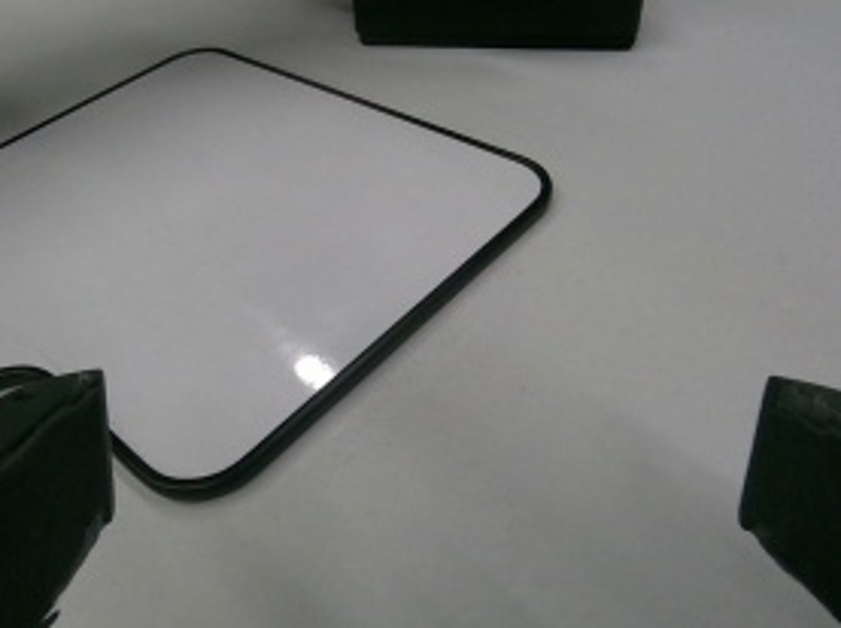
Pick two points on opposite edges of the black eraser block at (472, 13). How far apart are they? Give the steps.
Physical size: about 12.2 cm
Endpoints: (356, 13), (639, 13)
Size in the image = 639 - 356 = 283 px
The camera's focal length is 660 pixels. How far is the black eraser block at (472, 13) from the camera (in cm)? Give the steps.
Depth = focal length * physical size / size in the image = 660 * 12.2 / 283 = 28.5 cm
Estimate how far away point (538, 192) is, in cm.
21.8
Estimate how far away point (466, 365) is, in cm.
17.8
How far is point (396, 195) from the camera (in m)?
0.226
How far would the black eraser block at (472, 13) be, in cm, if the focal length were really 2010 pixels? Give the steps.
Depth = focal length * physical size / size in the image = 2010 * 12.2 / 283 = 86.7 cm
